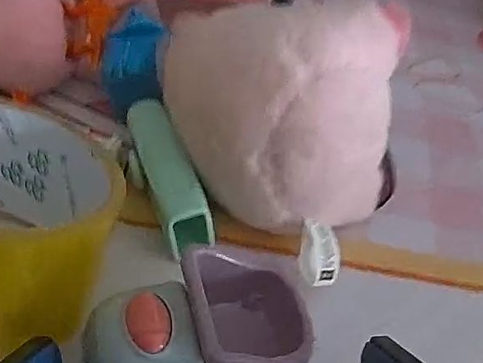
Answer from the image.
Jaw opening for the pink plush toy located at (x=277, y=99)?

7.6 cm.

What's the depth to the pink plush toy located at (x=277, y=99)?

18.1 cm.

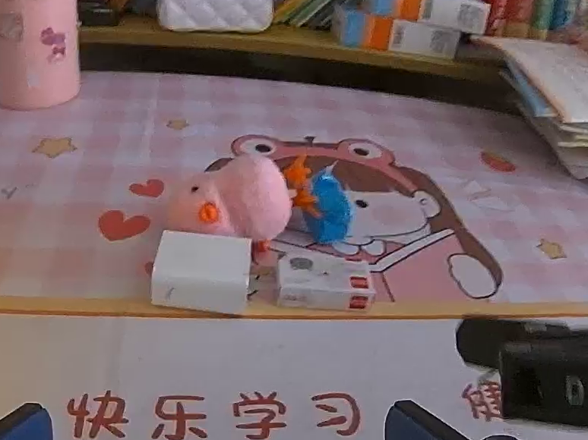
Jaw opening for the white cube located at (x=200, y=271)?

5.0 cm.

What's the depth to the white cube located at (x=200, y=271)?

29.4 cm.

